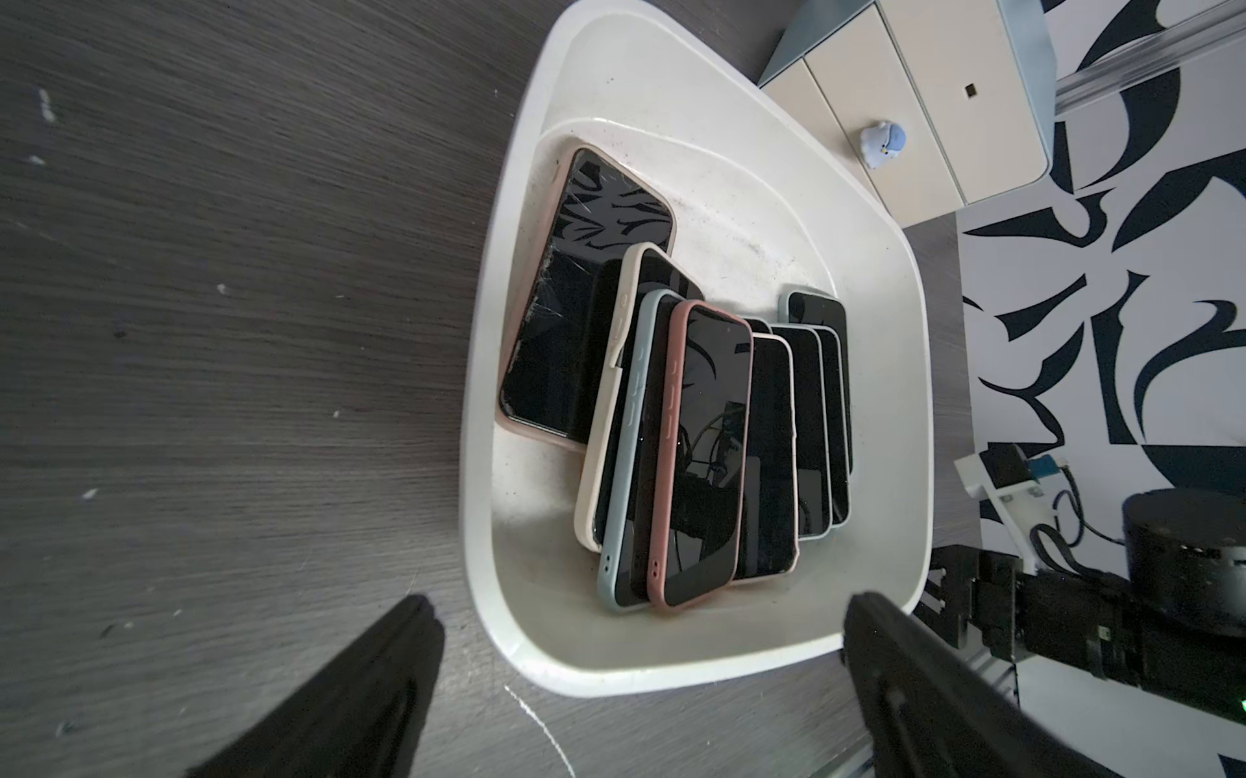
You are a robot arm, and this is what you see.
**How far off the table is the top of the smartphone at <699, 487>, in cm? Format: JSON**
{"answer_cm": 5.9}

